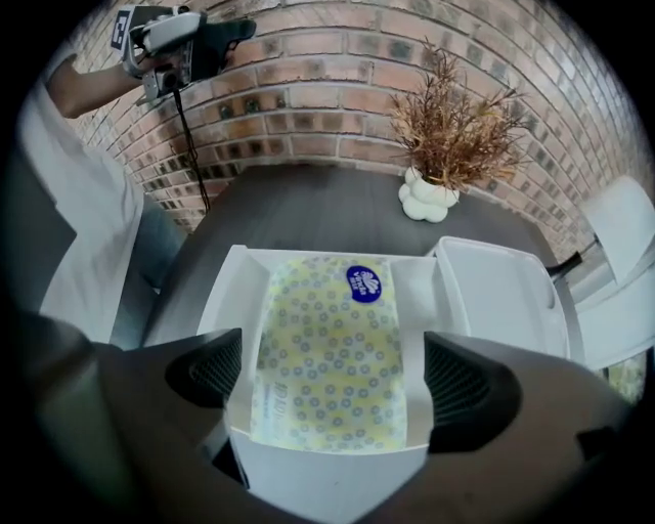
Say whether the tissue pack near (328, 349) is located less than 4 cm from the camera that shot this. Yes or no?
no

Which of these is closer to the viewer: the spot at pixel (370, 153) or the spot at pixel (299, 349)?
the spot at pixel (299, 349)

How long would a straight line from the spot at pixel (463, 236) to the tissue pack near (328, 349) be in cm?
approx. 34.9 cm

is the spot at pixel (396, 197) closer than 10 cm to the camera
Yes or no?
no

